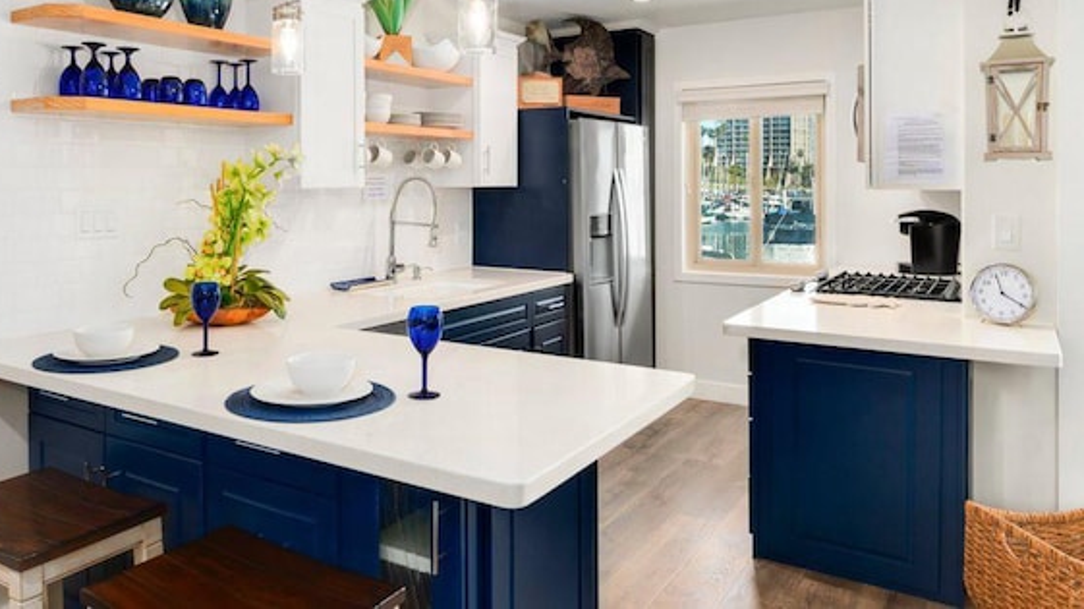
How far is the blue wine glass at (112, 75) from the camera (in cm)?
275.2
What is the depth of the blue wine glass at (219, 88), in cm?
312.7
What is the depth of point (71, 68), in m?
2.686
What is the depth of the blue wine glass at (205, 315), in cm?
235.2
